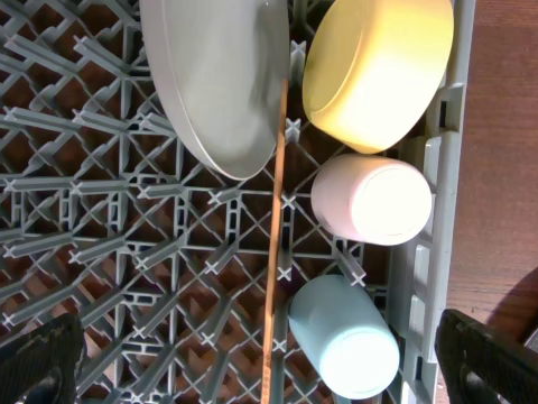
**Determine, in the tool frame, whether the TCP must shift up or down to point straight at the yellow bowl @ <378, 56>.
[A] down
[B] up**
[B] up

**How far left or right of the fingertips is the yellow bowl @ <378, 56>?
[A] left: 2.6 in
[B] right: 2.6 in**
[B] right: 2.6 in

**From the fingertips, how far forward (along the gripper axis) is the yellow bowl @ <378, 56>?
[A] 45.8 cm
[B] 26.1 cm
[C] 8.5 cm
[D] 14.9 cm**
[D] 14.9 cm

